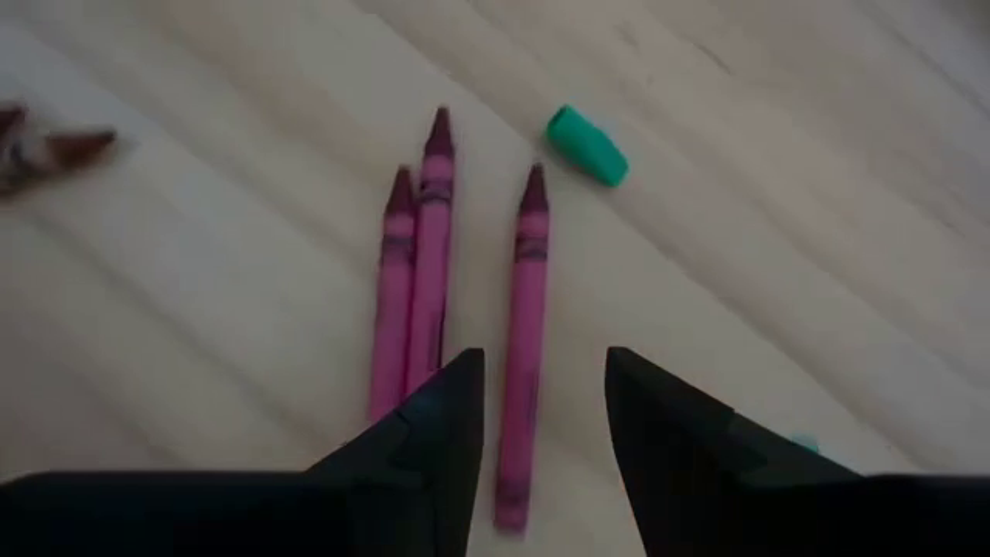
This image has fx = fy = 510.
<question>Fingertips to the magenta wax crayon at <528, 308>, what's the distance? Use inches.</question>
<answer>0.8</answer>
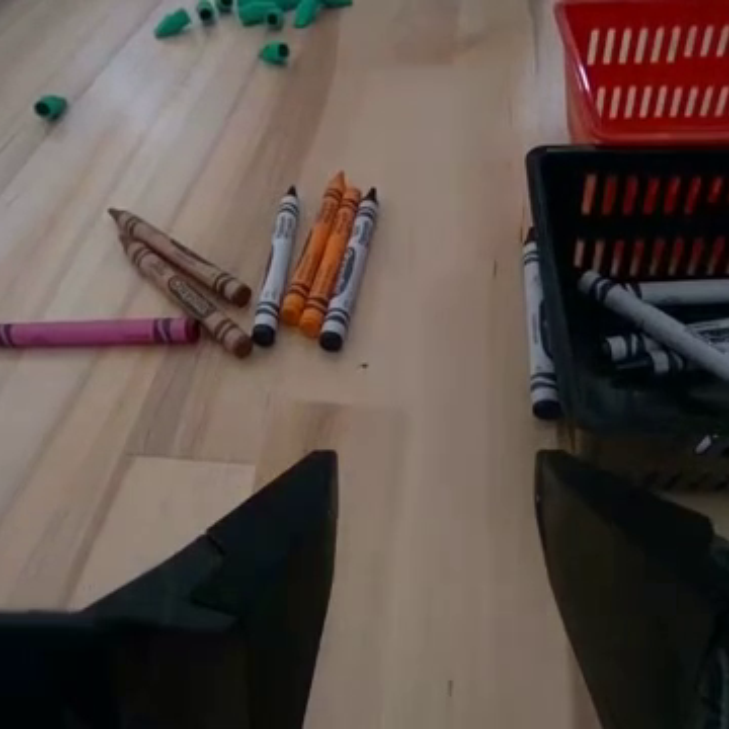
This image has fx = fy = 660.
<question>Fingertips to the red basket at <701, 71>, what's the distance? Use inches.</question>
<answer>10.8</answer>
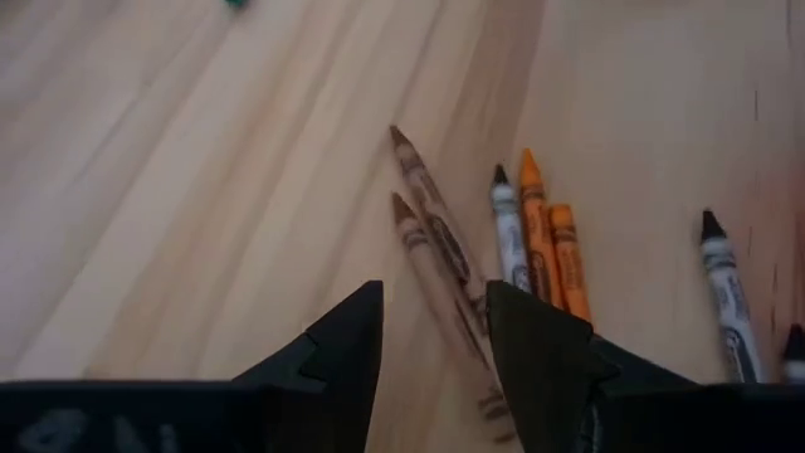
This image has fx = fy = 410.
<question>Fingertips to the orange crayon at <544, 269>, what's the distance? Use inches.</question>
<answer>1.9</answer>
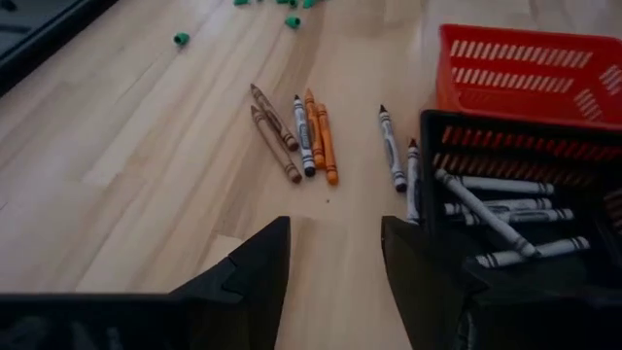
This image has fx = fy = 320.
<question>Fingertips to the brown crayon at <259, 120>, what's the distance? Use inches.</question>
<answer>7.4</answer>
